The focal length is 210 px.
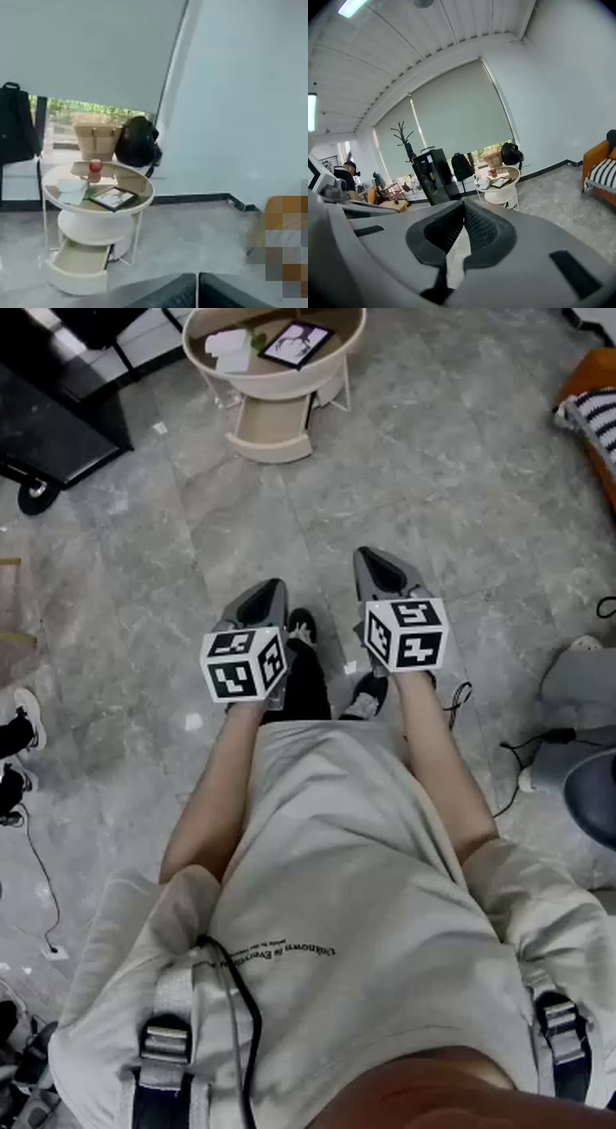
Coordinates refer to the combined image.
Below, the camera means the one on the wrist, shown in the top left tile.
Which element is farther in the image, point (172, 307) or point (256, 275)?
point (256, 275)

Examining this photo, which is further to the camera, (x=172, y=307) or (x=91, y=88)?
(x=91, y=88)

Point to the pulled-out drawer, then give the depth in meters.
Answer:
(78,264), 1.050 meters

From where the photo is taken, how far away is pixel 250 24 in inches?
68.59

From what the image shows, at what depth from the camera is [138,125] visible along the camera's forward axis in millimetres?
1688

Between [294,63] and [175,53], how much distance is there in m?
1.23

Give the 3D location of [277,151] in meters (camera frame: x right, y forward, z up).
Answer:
(1.262, 1.977, 0.044)

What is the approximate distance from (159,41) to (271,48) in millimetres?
1178

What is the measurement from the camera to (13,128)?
140.4 centimetres

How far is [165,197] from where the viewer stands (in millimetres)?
2076

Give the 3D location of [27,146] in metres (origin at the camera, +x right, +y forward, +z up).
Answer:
(-0.893, 1.474, 0.058)

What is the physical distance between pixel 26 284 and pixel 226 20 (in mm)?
2356

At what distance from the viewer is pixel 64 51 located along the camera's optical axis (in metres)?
1.53

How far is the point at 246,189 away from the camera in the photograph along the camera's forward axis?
227.4cm

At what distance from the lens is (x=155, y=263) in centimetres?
134.2

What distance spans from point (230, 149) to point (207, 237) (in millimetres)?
969

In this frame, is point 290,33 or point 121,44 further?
point 290,33

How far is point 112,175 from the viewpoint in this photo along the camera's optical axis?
4.606 ft
